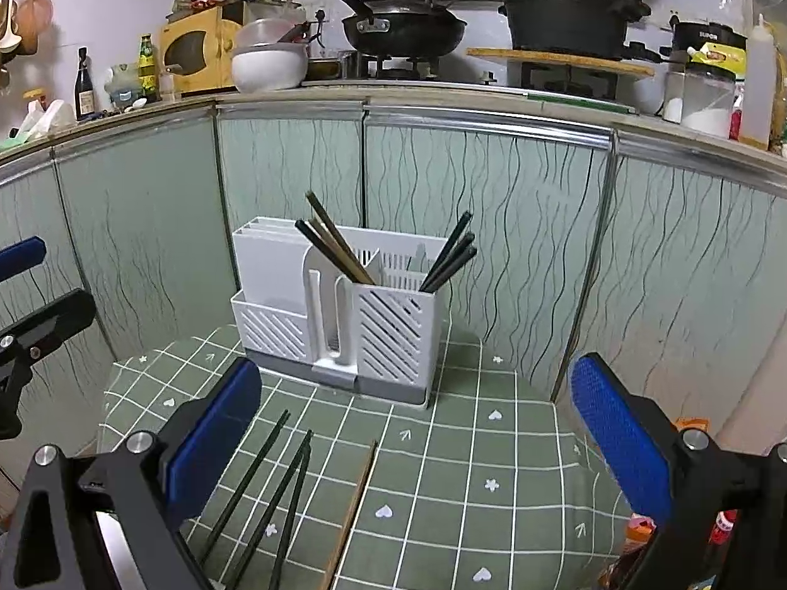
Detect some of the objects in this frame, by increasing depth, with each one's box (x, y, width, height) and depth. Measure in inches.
1. white plastic utensil holder: [231, 217, 215, 190]; 16.0 in
2. wooden cutting board: [467, 48, 188, 30]; 24.1 in
3. white bowl: [231, 43, 77, 50]; 29.9 in

